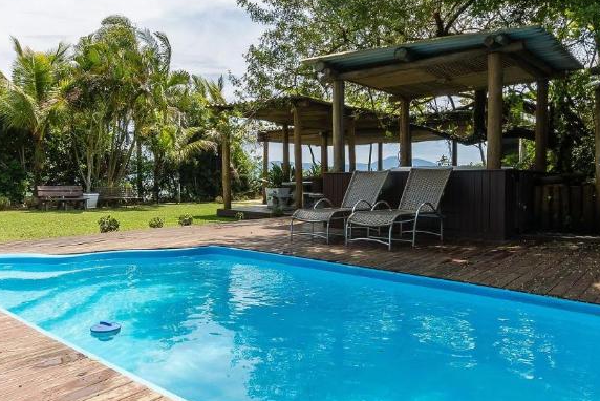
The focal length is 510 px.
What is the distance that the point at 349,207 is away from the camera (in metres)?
9.36

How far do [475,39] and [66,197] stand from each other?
1312cm

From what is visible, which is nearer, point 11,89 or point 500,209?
point 500,209

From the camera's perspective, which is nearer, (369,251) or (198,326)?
(198,326)

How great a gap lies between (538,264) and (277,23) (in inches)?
357

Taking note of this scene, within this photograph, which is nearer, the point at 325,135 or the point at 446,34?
the point at 446,34

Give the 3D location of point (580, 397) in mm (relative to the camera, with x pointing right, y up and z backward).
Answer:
(1930, -1354, -3778)

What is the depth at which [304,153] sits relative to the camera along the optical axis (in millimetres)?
33954

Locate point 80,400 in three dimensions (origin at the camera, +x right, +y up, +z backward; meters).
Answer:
(-1.16, -1.05, -2.65)

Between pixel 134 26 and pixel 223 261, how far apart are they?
1283 centimetres

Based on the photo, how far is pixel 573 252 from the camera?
7.78 meters

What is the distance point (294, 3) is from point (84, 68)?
23.9 feet

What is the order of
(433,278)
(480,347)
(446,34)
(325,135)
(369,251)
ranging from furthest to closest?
1. (325,135)
2. (446,34)
3. (369,251)
4. (433,278)
5. (480,347)

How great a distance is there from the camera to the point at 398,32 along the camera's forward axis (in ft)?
39.3

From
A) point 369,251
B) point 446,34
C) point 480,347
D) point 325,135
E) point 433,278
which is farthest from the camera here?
point 325,135

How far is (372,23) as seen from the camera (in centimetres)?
1094

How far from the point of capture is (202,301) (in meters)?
6.12

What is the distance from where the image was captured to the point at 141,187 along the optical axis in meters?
20.4

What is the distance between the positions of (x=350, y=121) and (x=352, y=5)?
576 centimetres

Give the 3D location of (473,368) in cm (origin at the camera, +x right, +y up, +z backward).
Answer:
(135, -132, -421)

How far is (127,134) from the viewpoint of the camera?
705 inches

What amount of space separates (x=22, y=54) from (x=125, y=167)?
204 inches

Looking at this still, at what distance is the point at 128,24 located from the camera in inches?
700
